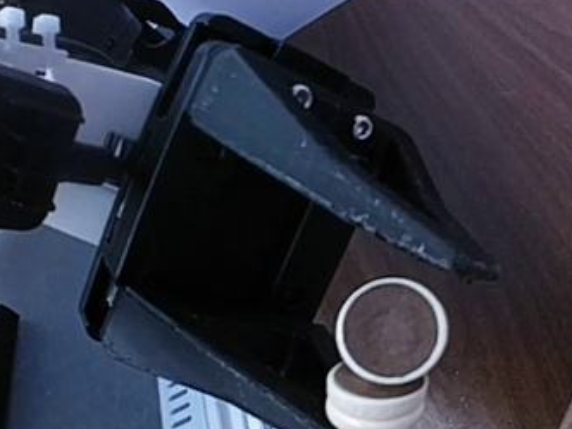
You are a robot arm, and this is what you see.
I need to know: is the surface at (407, 93) nearer the camera than the surface at (498, 310) is?
=> No
Say how much deeper the surface at (140, 43) sits than the surface at (116, 197).
=> 85 mm
distance from camera to the surface at (248, 178)?
=> 161 mm
